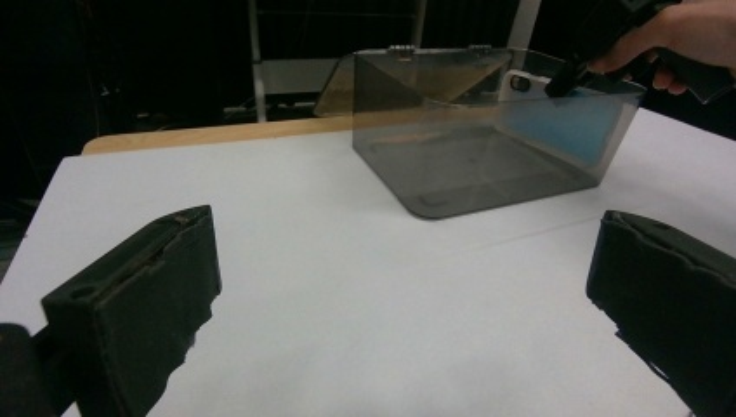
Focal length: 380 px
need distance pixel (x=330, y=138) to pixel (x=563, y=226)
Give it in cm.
25.8
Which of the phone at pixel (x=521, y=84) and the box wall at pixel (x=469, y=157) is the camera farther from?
phone
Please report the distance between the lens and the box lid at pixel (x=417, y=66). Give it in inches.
16.3
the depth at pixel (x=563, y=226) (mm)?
321
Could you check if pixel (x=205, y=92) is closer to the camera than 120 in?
Yep
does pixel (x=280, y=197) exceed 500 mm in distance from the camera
Nope
